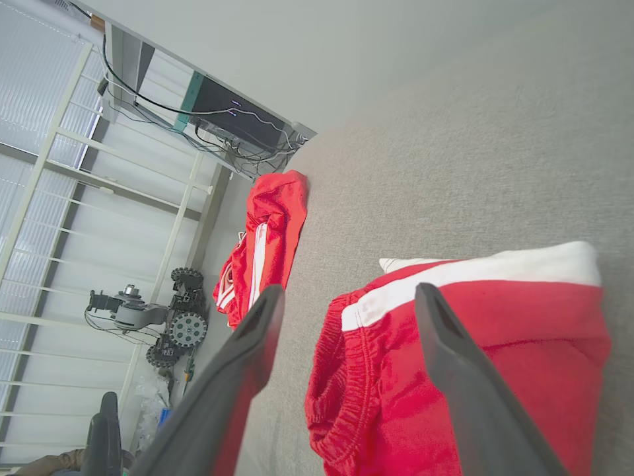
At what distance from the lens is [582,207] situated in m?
0.16

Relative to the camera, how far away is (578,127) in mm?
183

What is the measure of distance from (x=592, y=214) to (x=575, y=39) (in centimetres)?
14.3

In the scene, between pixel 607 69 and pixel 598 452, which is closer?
pixel 598 452

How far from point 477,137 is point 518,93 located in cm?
4.2

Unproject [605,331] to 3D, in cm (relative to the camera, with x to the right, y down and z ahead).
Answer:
(11.1, 3.6, 11.5)

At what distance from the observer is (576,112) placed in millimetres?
187

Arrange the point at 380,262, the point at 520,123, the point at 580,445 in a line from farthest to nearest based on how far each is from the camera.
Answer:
the point at 380,262 > the point at 520,123 > the point at 580,445

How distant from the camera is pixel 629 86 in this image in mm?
168

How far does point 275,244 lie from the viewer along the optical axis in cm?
44.4

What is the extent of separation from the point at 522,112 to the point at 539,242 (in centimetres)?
10.6

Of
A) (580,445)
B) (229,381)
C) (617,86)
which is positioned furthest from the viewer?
(617,86)

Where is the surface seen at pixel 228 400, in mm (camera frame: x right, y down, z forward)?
(-18, 34, 69)

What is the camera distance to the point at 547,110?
0.671ft

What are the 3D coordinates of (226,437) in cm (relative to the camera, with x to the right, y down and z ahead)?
(-1.8, 3.9, 6.6)

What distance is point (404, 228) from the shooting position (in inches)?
10.63

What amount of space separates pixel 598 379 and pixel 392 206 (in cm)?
20.1

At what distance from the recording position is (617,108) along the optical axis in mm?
168

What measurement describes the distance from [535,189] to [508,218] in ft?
0.08

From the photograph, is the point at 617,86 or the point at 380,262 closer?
the point at 617,86

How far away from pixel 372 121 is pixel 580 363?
34.0 centimetres

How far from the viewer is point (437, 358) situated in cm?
7.9

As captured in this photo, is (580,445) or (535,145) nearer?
(580,445)
